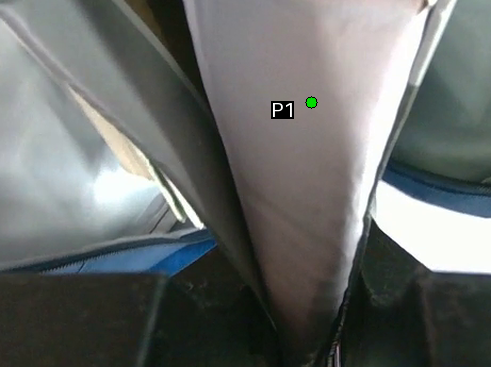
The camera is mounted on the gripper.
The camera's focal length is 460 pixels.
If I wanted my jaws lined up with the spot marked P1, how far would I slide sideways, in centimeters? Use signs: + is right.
0.2
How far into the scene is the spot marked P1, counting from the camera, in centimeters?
5.8
